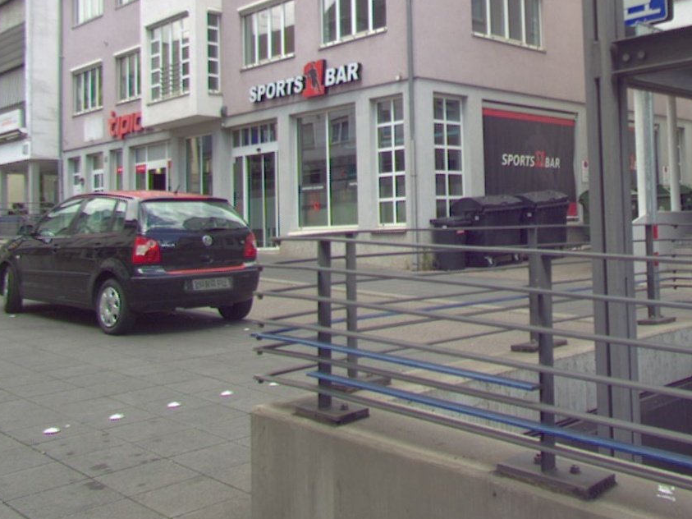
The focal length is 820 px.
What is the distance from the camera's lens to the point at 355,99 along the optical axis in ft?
59.5

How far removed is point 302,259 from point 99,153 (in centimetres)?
1171

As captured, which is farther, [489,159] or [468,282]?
[489,159]

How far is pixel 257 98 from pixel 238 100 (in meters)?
1.06

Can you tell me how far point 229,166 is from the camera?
2271 centimetres

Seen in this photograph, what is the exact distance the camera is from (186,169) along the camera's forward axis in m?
24.5

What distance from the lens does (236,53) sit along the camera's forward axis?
21636mm

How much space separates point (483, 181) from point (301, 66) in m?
5.21

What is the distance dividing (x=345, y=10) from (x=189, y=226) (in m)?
13.6

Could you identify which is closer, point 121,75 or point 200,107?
point 200,107

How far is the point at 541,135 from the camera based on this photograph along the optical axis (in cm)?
1944

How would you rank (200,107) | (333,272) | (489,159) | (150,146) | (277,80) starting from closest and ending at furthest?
(333,272) → (489,159) → (277,80) → (200,107) → (150,146)

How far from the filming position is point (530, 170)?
19.2 m

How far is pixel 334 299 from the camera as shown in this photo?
12.5m

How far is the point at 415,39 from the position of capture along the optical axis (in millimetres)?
16564

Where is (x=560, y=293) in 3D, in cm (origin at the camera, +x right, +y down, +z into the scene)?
(327, 52, 1228)

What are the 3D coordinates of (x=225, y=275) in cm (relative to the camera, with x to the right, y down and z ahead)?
(-125, 15, 914)

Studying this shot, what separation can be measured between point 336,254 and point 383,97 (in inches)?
143

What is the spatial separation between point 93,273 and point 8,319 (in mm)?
1841

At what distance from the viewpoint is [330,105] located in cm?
1884

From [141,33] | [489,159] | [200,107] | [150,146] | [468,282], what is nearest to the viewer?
[468,282]

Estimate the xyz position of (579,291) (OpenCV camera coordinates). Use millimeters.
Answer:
(3565, 496, 12234)

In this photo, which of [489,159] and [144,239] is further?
[489,159]
